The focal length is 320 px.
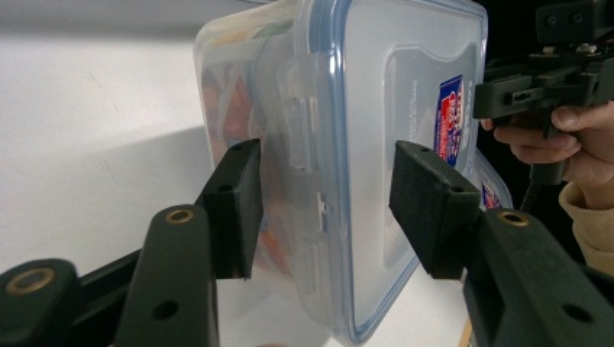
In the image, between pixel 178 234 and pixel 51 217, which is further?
pixel 51 217

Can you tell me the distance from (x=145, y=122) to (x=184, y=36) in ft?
0.23

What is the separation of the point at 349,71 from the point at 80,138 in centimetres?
11.3

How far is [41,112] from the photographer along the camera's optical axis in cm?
12.4

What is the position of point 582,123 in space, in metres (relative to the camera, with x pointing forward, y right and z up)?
(0.214, 0.189, 0.035)

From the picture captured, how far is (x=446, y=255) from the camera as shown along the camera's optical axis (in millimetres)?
83

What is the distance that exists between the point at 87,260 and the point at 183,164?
2.30 inches

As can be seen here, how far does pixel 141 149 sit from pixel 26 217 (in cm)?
4.9

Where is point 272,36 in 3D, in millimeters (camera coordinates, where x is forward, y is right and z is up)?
(101, -11, 44)

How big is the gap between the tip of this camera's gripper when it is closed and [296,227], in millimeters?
28

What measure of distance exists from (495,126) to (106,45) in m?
0.29

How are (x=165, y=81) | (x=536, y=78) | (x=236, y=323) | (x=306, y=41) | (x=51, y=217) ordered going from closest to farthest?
(x=306, y=41) → (x=51, y=217) → (x=236, y=323) → (x=165, y=81) → (x=536, y=78)

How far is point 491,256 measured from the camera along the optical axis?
0.07m

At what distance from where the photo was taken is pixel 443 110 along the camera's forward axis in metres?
0.20

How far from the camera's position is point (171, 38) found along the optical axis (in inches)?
7.15

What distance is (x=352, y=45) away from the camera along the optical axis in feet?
0.32

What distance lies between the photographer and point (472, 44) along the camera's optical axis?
214mm

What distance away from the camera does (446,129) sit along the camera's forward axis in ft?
0.67

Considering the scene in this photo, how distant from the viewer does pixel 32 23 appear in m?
0.14

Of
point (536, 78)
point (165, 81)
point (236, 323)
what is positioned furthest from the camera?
point (536, 78)

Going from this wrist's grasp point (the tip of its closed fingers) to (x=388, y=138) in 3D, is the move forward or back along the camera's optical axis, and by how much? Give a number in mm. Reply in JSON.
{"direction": "forward", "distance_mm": 35}

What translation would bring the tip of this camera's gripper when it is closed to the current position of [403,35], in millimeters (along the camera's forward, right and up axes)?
(27, 37, 55)

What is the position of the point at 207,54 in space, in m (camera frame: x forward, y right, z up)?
(0.126, -0.040, 0.048)

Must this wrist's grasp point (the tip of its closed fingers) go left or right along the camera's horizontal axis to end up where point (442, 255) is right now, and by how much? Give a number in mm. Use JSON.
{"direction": "right", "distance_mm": 31}

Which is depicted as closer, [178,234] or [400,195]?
[178,234]

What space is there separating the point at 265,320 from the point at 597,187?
0.33 meters

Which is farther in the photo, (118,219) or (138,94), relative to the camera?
(138,94)
